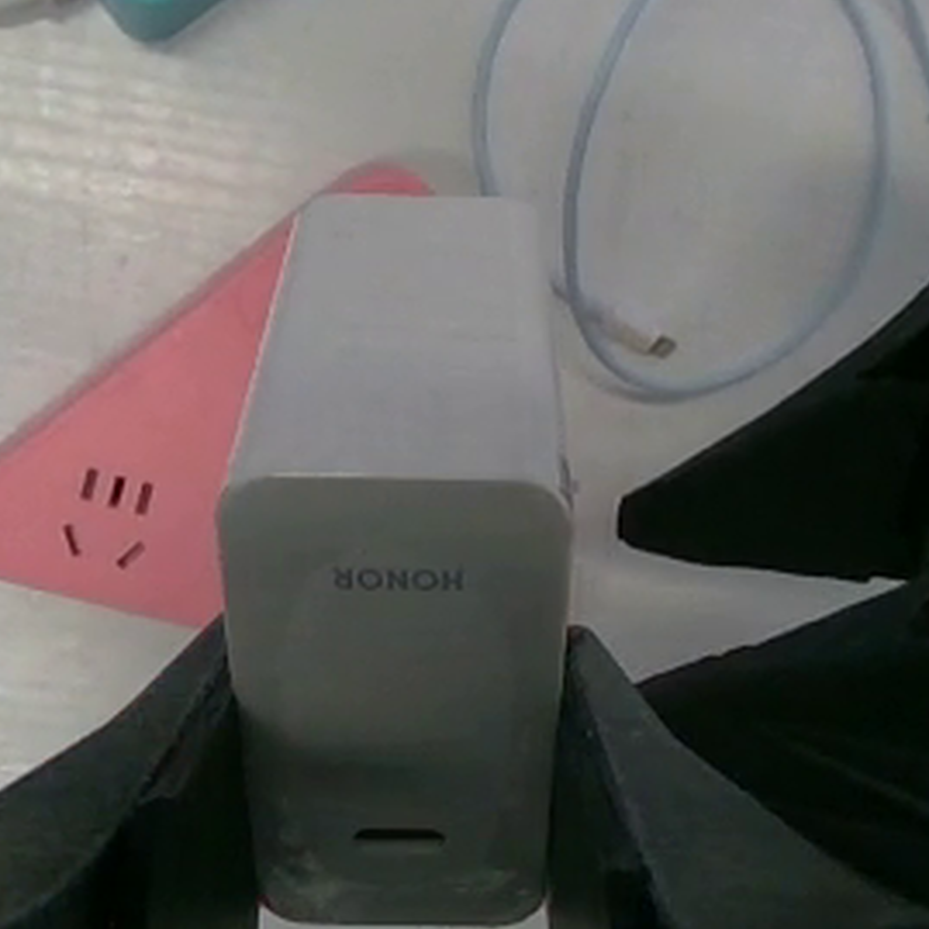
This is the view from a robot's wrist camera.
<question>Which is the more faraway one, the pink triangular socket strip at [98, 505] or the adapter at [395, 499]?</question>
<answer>The pink triangular socket strip</answer>
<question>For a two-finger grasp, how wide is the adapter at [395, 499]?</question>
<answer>Approximately 1.1 inches</answer>
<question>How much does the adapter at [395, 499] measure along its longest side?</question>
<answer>Approximately 3.0 inches</answer>
